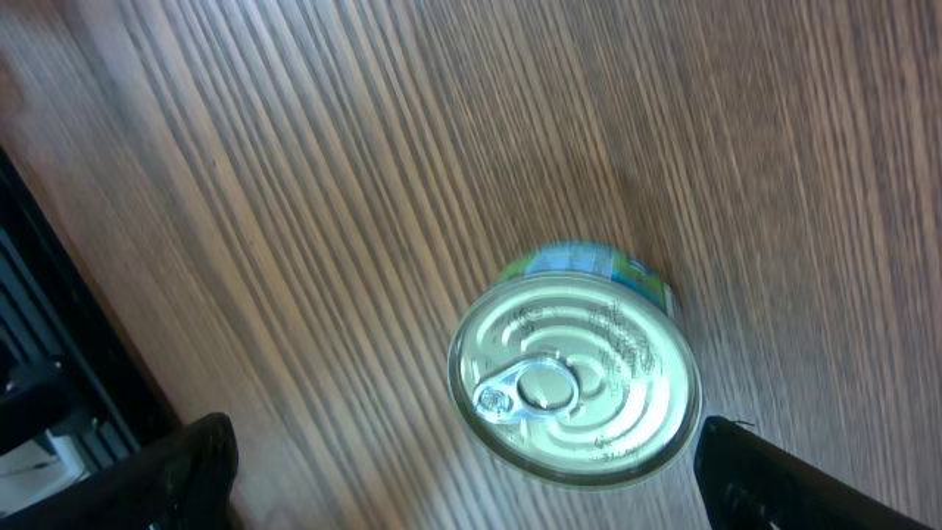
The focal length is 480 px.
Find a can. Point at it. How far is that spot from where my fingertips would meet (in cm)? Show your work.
Where the fingertips would meet: pixel (465, 439), depth ~ 9.5 cm
Can: pixel (574, 376), depth ~ 13.8 cm
Forward = object depth - fingertip depth = 13.8 - 9.5 = 4.3 cm
Right of the fingertips ~ 3.1 cm
Down from the fingertips ~ -0.2 cm
Distance = sqrt(forward**2 + right**2 + down**2) = sqrt(4.3**2 + 3.1**2 + (-0.2)**2) = 5.3 cm
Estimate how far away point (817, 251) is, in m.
0.138
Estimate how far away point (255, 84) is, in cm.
17.8
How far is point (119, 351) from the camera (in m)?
0.257
